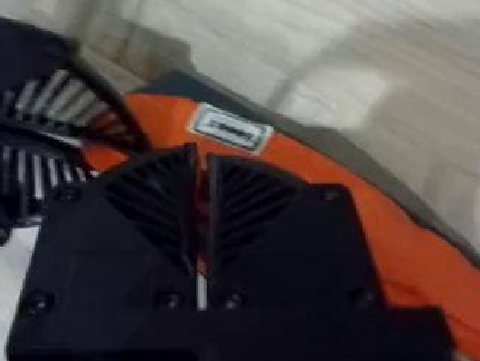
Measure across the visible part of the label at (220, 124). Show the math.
Actual size ≈ 3.7 cm
Edges: (193, 115), (266, 141)
Size in pixels = sqrt((266 - 193)^2 + (141 - 115)^2) = 77 px
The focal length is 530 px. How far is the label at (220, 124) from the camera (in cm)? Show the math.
Distance = focal length * actual size / size in pixels = 530 * 3.7 / 77 = 25.5 cm
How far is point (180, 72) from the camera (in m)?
0.31
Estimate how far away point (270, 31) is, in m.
0.30
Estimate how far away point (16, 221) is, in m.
0.21
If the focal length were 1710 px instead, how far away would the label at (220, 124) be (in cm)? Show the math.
Distance = focal length * actual size / size in pixels = 1710 * 3.7 / 77 = 82.2 cm
